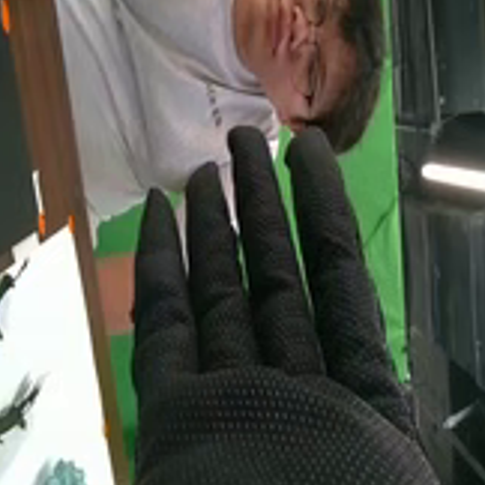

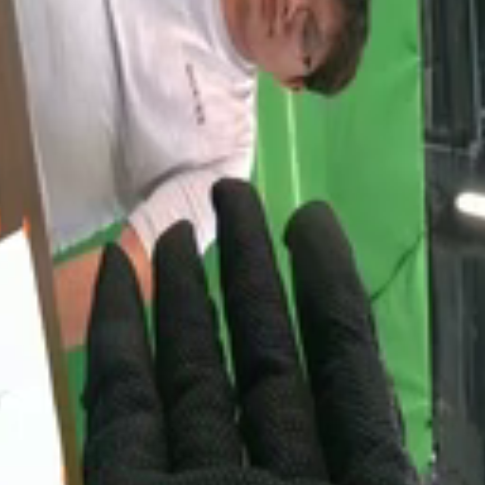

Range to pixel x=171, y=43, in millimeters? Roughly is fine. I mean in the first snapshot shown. 610
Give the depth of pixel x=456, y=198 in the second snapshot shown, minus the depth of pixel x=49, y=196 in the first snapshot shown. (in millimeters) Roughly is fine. 2070
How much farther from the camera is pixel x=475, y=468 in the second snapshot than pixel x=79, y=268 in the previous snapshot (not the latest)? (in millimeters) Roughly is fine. 2029
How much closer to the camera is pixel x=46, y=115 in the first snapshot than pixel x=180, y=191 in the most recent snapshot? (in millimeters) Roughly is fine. 383
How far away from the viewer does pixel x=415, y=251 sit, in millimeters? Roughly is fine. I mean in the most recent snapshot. 1460
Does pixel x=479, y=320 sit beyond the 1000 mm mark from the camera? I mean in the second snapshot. Yes.
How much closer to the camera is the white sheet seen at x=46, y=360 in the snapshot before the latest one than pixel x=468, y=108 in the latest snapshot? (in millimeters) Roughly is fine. 2050
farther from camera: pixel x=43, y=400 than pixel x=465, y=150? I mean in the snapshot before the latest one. No.
